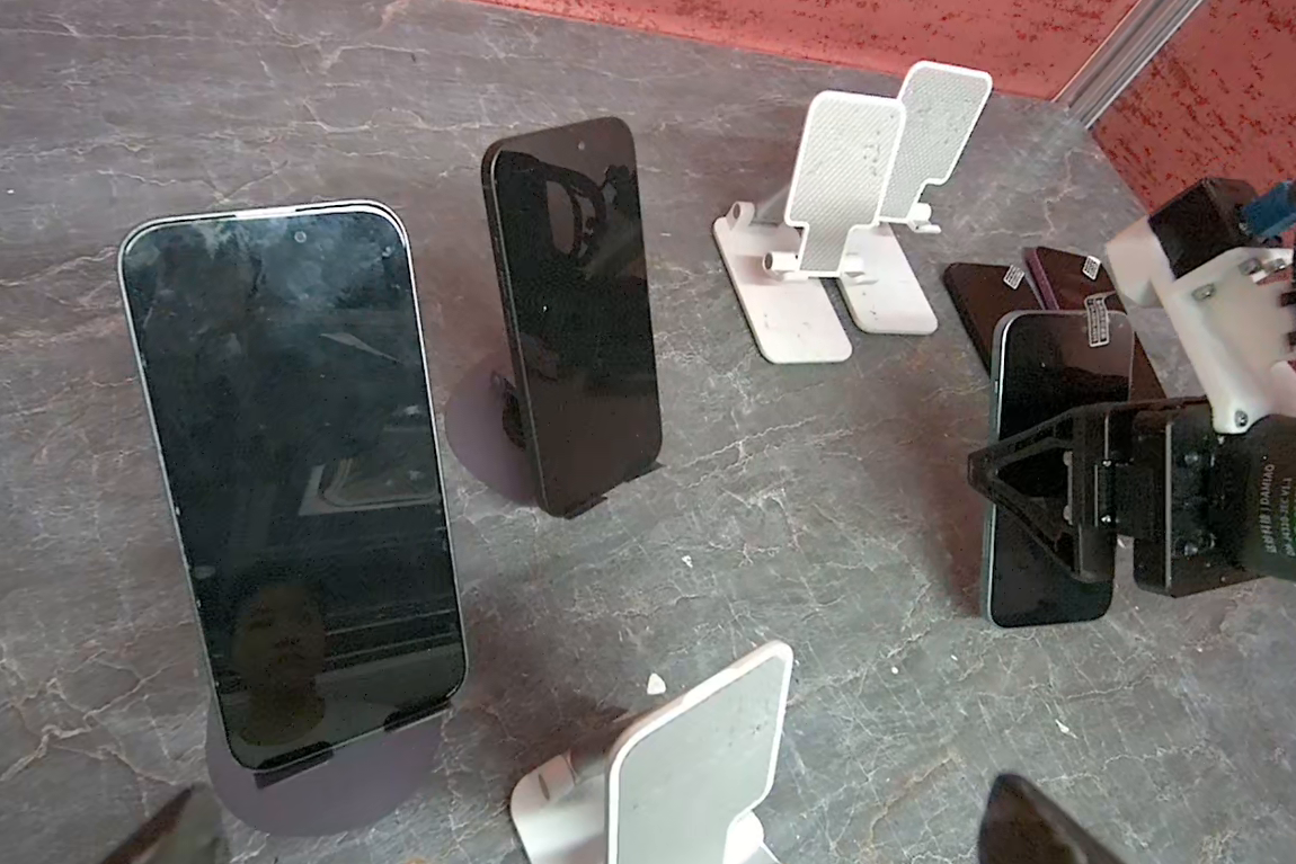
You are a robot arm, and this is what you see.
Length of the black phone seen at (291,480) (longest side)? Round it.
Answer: approximately 15 cm
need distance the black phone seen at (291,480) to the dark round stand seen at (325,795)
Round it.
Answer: approximately 13 cm
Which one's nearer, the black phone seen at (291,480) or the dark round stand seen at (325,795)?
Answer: the black phone
